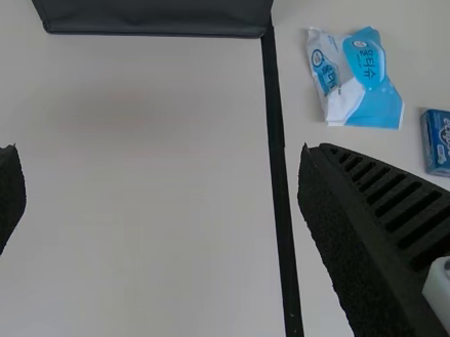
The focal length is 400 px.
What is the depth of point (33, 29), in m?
0.534
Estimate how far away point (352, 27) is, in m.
0.549
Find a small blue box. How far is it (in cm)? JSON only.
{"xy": [444, 143], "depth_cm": 45.5}
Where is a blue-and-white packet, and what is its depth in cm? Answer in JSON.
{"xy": [355, 81], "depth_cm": 44.1}
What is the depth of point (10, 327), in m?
0.383
